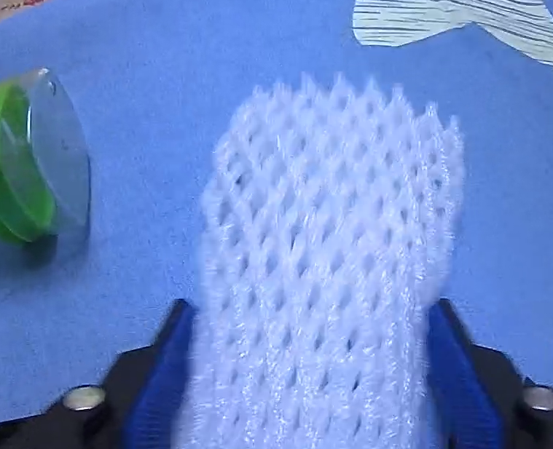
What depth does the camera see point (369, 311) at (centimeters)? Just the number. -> 13
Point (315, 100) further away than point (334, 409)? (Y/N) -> Y
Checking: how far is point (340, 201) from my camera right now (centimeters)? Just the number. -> 15
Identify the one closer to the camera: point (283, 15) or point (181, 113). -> point (181, 113)
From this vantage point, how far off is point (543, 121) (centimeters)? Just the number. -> 17
